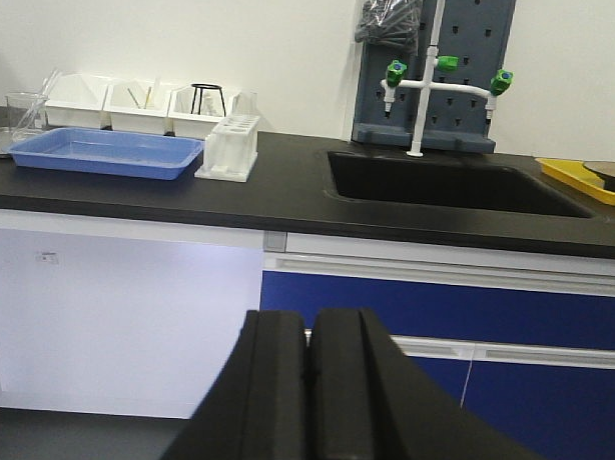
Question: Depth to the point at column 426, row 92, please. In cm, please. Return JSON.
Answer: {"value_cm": 129.6}

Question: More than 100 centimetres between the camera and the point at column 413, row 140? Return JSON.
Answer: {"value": true}

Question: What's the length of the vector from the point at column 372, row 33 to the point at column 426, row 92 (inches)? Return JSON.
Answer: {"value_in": 8.4}

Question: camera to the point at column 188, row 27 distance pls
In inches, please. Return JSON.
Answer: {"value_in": 54.3}

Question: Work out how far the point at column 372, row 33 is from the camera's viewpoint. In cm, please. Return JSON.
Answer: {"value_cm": 130.2}

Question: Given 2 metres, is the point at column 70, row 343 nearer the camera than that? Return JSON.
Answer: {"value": true}

